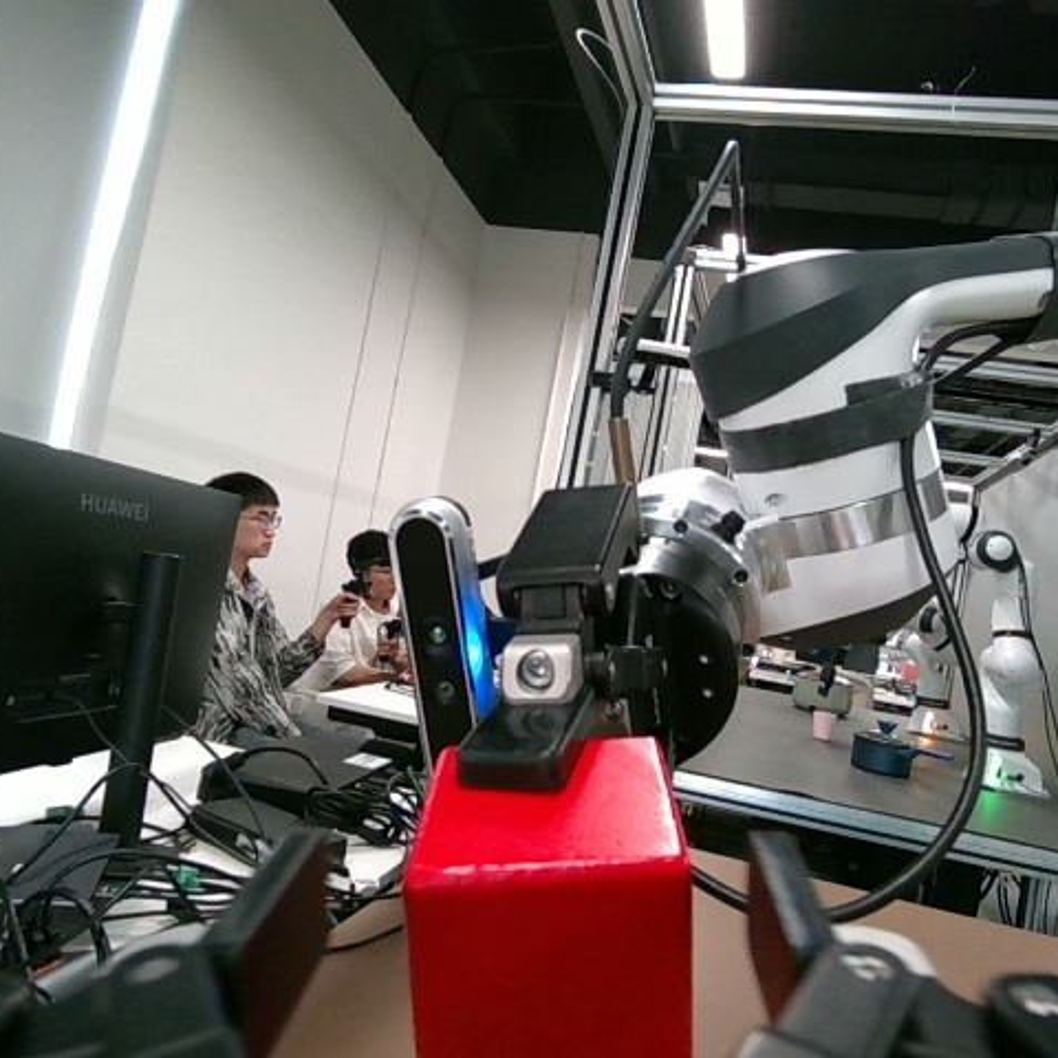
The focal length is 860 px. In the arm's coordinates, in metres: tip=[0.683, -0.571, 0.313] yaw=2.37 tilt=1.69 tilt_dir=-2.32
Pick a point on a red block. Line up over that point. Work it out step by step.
Red block: pixel (547, 902)
Going straight down, the gripper lands at: (537, 861)
Offset right in the image ≈ 0.003 m
Offset up in the image ≈ -0.021 m
Image right, in the arm's axes = (cos(yaw), sin(yaw)) = (cos(2.37), sin(2.37)) = (-0.717, 0.697)
Image up, in the arm's axes = (-sin(yaw), cos(yaw)) = (-0.697, -0.717)
Move = offset right × image right + offset up × image up = 0.003 × (-0.717, 0.697) + (-0.021) × (-0.697, -0.717) = (0.012, 0.017) m
New position = tip + move = (0.683, -0.571) + (0.012, 0.017) = (0.695, -0.554) m
Distance to move = √(0.012² + 0.017²) = 0.021 m
Lined up before the move (within 0.02 m)? 0.021 ≥ 0.02, so no
